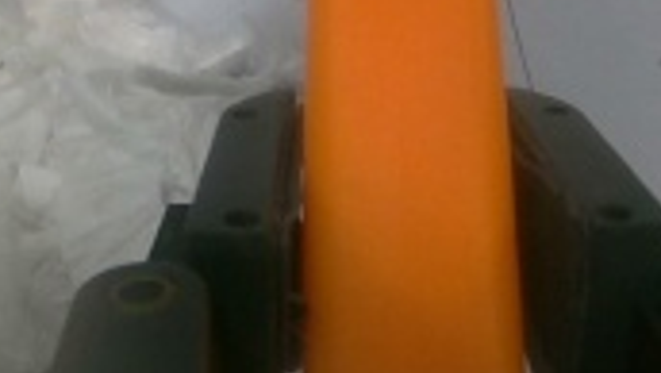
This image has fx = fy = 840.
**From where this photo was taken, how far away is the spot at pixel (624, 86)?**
about 16.3 cm

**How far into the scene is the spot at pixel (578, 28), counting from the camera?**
about 16.8 cm

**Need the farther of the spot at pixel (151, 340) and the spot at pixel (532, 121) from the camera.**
the spot at pixel (532, 121)

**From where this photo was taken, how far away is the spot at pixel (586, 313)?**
about 7.5 cm

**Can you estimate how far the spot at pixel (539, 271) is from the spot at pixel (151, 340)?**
about 3.9 cm

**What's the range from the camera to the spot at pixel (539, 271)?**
about 8.3 cm

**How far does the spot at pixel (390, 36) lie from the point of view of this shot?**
about 8.1 cm

